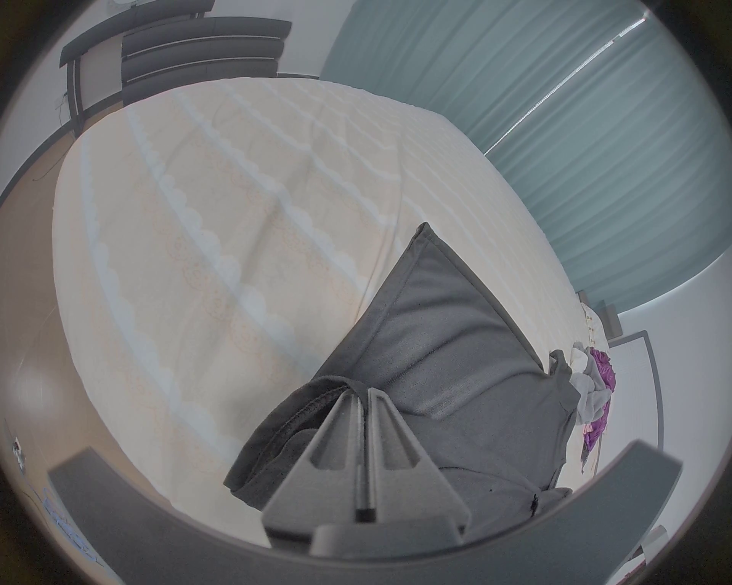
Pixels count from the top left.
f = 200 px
how far is pixel <304, 364> from pixel <533, 273> in real life
Tell me briefly.

They're about 58.8 cm apart.

I'd like the distance from the camera to pixel <217, 290>. Tell me briefly.

That's 11.3 cm.

From the camera's point of view, which is nearer: pixel <480, 127> or pixel <251, 148>? Tell me briefly.

Pixel <251, 148> is closer.

How far off is pixel <304, 364> from whoever took this picture? Tell me briefly.

Roughly 12.5 cm from the viewpoint.

how far away is pixel <533, 273> from the camera in this shot
Tell me briefly.

Roughly 43.0 cm.

